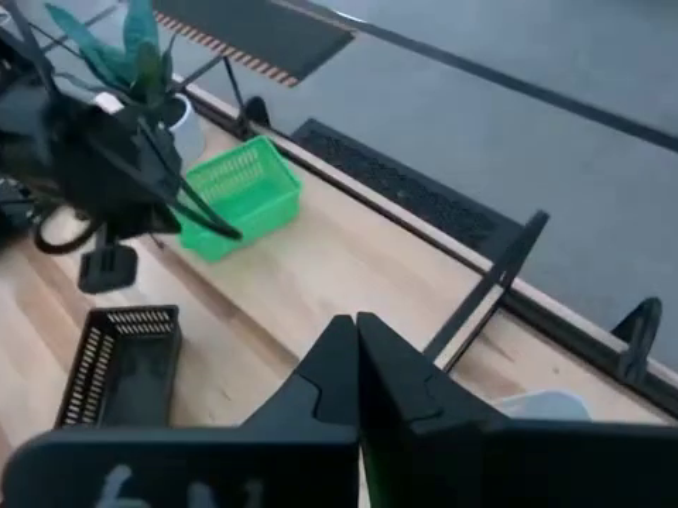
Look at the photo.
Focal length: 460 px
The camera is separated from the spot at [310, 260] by 0.55 meters.
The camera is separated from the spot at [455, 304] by 0.50 meters.
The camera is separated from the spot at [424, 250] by 0.54 meters.
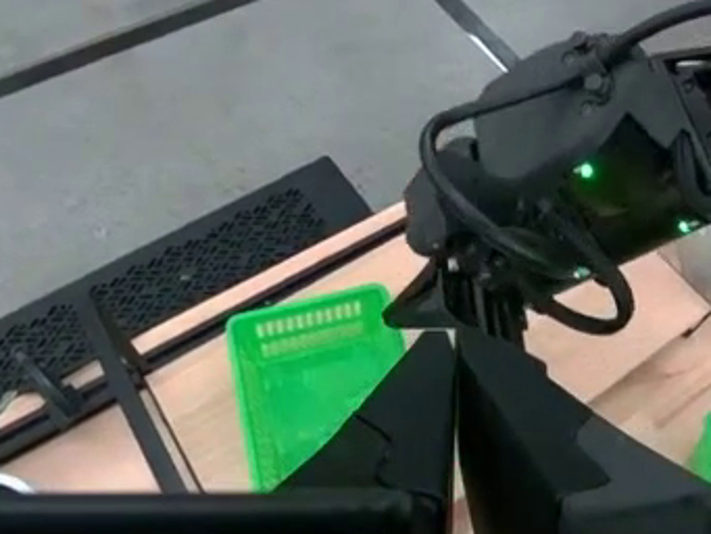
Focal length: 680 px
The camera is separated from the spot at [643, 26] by 0.26 meters.
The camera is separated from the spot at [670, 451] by 0.53 meters.
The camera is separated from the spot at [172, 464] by 0.48 meters.
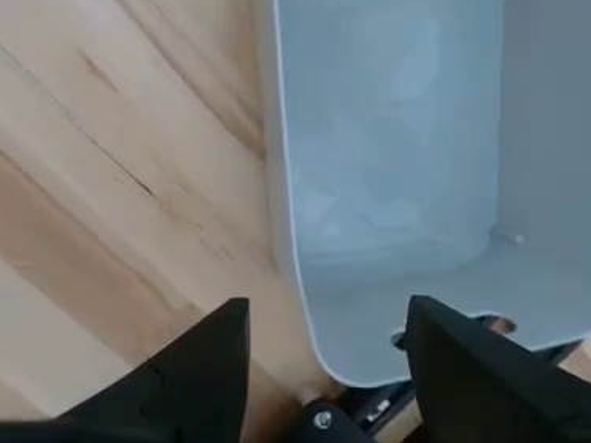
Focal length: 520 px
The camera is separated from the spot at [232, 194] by 0.24 meters.
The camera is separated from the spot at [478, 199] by 0.28 meters.
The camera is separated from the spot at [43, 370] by 0.24 meters.
